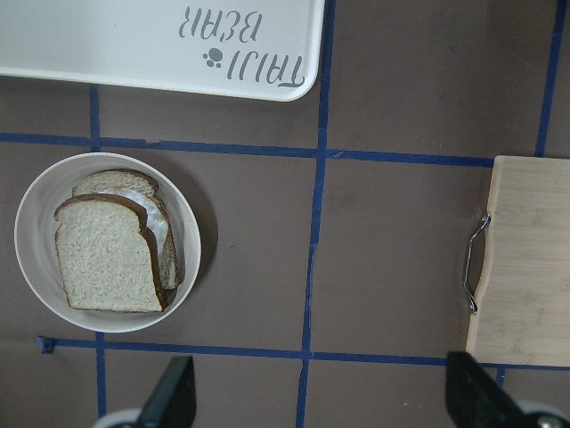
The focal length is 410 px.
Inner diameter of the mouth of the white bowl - 190 mm
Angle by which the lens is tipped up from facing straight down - 11°
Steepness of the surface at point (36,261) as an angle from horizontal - 48°
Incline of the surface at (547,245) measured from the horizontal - 0°
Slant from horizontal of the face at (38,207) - 45°
